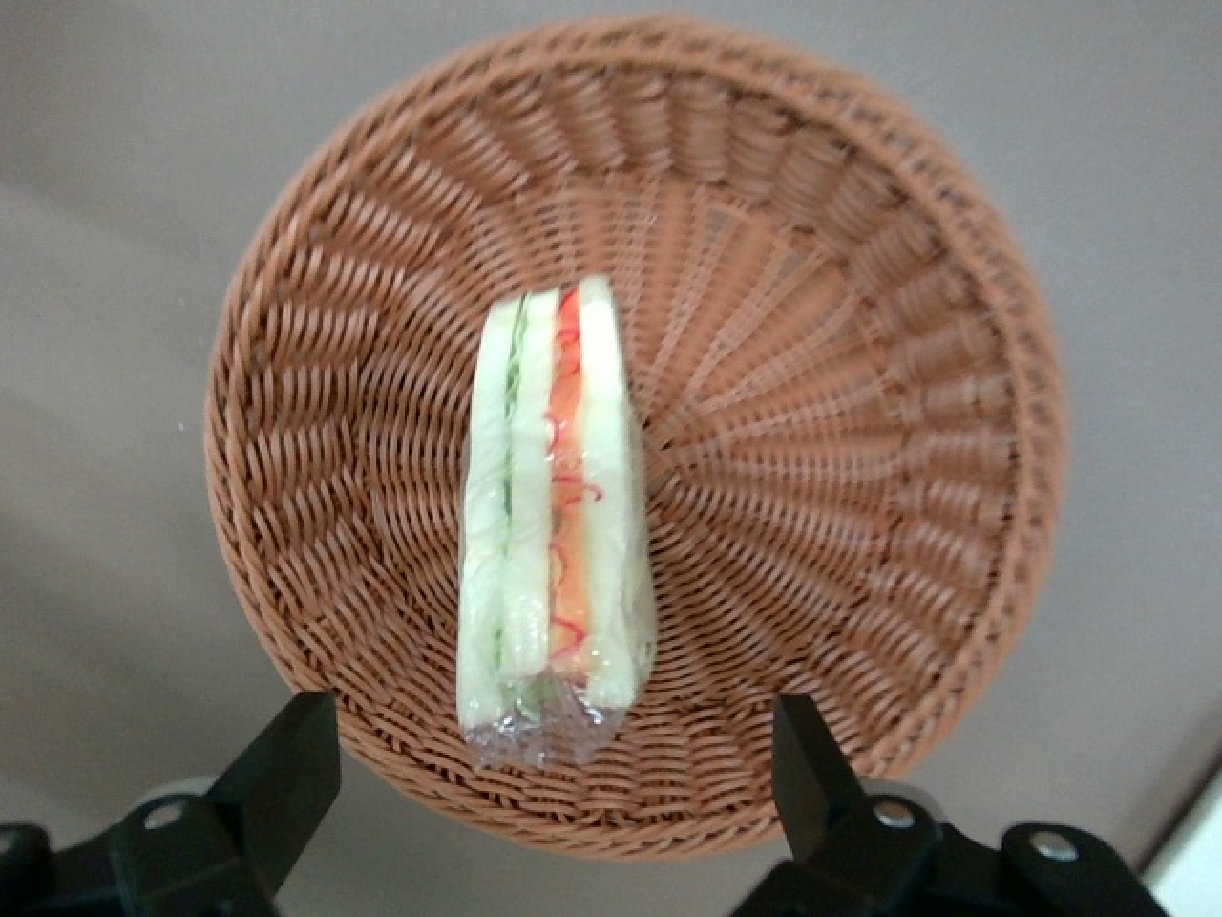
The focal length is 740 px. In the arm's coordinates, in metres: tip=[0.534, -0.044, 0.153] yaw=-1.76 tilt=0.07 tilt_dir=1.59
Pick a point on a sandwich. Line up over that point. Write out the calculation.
Sandwich: at (552, 545)
Spot straight below the gripper: (577, 646)
Gap right in the image ≈ -0.008 m
Gap up in the image ≈ 0.023 m
Image right, in the arm's axes = (cos(yaw), sin(yaw)) = (cos(-1.76), sin(-1.76)) = (-0.188, -0.982)
Image up, in the arm's axes = (-sin(yaw), cos(yaw)) = (0.982, -0.188)
Move = gap right × image right + gap up × image up = -0.008 × (-0.188, -0.982) + 0.023 × (0.982, -0.188) = (0.024, 0.004) m
Target = tip + move = (0.534, -0.044) + (0.024, 0.004) = (0.558, -0.040) m
Length of the move = √(0.024² + 0.004²) = 0.024 m
Lined up before moving (within 0.02 m)? 0.024 ≥ 0.02, so no
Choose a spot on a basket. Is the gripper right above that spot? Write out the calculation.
Basket: at (860, 478)
Spot straight below the gripper: (577, 646)
Gap right in the image ≈ 0.099 m
Gap up in the image ≈ 0.024 m
Image right, in the arm's axes = (cos(yaw), sin(yaw)) = (cos(-1.76), sin(-1.76)) = (-0.188, -0.982)
Image up, in the arm's axes = (-sin(yaw), cos(yaw)) = (0.982, -0.188)
Move = gap right × image right + gap up × image up = 0.099 × (-0.188, -0.982) + 0.024 × (0.982, -0.188) = (0.005, -0.102) m
Target = tip + move = (0.534, -0.044) + (0.005, -0.102) = (0.539, -0.146) m
Length of the move = √(0.005² + (-0.102)²) = 0.102 m
Lined up (within 0.02 m)? 0.102 ≥ 0.02, so no
